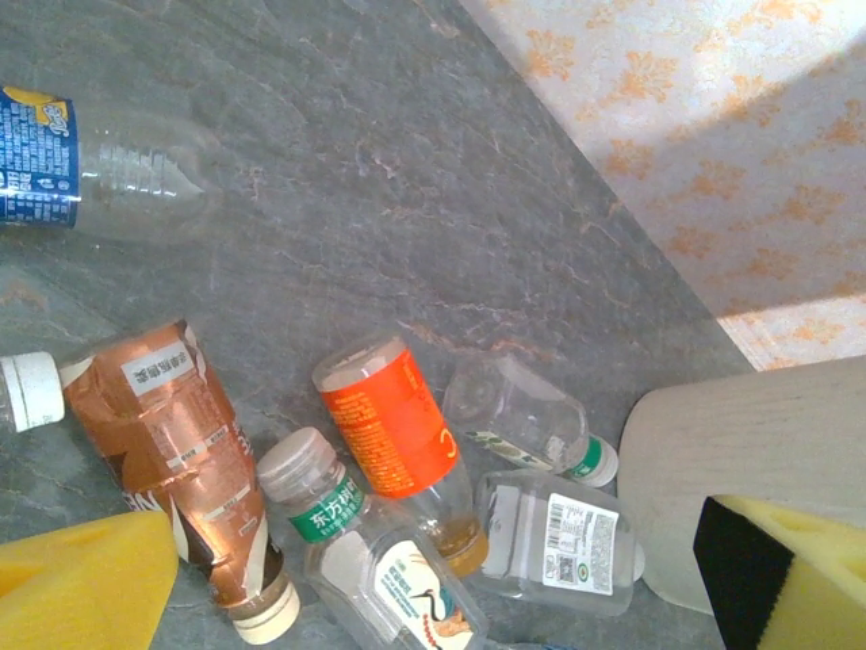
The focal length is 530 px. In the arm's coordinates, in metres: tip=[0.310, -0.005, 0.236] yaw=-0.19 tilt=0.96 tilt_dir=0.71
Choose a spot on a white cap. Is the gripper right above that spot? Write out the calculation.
White cap: pixel (31, 375)
Where the gripper would land: (162, 488)
Offset right in the image ≈ -0.051 m
Offset up in the image ≈ 0.043 m
Image right, in the arm's axes = (cos(yaw), sin(yaw)) = (cos(-0.19), sin(-0.19)) = (0.982, -0.189)
Image up, in the arm's axes = (-sin(yaw), cos(yaw)) = (0.189, 0.982)
Move = offset right × image right + offset up × image up = -0.051 × (0.982, -0.189) + 0.043 × (0.189, 0.982) = (-0.042, 0.052) m
Target = tip + move = (0.310, -0.005) + (-0.042, 0.052) = (0.268, 0.047) m
Length of the move = √((-0.042)² + 0.052²) = 0.067 m
Lined up (within 0.02 m)? 0.067 ≥ 0.02, so no
